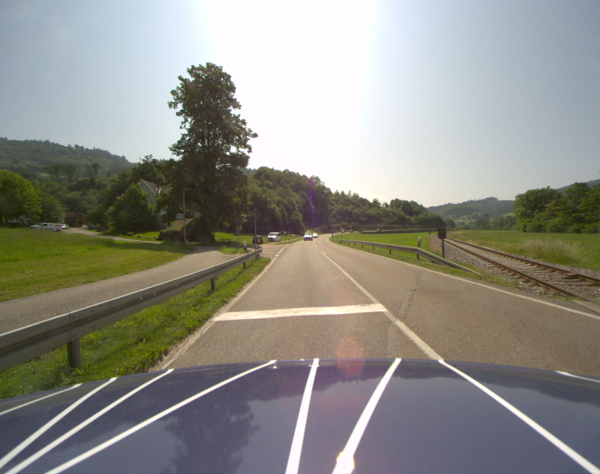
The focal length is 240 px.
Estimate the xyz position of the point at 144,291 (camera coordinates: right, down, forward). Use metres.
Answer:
(-4.36, 1.54, 7.18)

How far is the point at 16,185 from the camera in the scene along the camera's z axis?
2148 inches

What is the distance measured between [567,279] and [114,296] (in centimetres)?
1361

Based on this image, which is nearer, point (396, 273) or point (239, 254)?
point (396, 273)

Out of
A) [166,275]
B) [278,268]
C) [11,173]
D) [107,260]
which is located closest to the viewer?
[166,275]

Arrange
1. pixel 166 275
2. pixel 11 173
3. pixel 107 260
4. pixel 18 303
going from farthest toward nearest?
1. pixel 11 173
2. pixel 107 260
3. pixel 166 275
4. pixel 18 303

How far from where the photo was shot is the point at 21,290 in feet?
23.1

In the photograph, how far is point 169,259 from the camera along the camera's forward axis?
52.7 feet

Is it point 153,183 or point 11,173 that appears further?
point 153,183

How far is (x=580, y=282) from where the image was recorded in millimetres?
7160

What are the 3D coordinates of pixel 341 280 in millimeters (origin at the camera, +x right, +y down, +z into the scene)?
(1496, 1516, 8472)

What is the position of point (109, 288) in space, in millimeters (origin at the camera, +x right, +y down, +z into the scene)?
(-5668, 1538, 7684)

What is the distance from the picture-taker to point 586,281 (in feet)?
22.6

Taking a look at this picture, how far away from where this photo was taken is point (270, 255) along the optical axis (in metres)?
20.4

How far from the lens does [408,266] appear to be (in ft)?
36.2

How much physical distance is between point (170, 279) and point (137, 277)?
4.98 ft

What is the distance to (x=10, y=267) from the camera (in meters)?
10.1

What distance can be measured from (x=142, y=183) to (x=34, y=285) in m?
68.3

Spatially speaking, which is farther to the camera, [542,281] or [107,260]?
[107,260]

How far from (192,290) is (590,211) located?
297 feet

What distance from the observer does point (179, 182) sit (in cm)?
3312

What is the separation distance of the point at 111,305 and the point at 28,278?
17.3 feet

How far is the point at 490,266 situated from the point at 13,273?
63.9 ft
